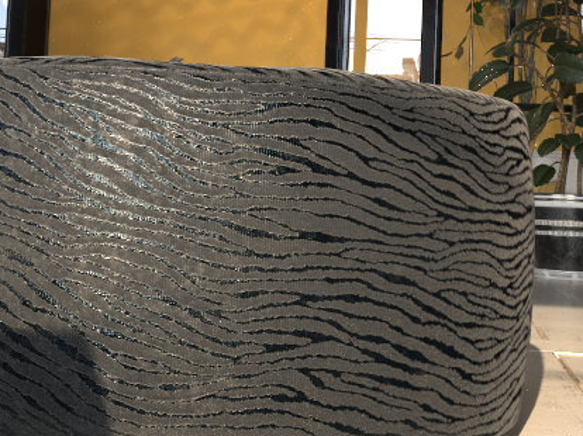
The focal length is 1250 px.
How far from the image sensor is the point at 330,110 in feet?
3.32

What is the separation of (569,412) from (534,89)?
3554 millimetres

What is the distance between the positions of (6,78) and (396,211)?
338mm

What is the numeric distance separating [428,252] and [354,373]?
12 cm

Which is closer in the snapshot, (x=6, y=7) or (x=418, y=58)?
(x=418, y=58)

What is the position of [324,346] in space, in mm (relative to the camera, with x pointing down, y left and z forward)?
(102, -26, 1008)

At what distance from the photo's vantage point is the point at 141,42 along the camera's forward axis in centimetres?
778

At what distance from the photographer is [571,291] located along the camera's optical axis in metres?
3.66

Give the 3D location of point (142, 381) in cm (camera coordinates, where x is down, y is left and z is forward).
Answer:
(13, 11, 98)

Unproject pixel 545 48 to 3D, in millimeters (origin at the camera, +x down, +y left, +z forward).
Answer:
(-668, -1002, 4869)

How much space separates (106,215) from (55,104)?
10 cm

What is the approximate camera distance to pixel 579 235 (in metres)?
4.33

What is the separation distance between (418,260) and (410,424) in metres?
0.14

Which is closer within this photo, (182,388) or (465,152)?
(182,388)

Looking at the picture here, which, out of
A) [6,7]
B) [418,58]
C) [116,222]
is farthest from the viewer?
[6,7]

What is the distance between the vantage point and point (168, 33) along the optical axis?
7.76 meters

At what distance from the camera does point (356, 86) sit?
103cm

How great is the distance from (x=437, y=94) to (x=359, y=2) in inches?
151

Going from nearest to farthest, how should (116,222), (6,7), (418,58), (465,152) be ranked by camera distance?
(116,222)
(465,152)
(418,58)
(6,7)

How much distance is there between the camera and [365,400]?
1029mm

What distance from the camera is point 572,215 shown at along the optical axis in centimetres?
432

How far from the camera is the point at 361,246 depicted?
1018mm

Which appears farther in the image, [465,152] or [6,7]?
[6,7]
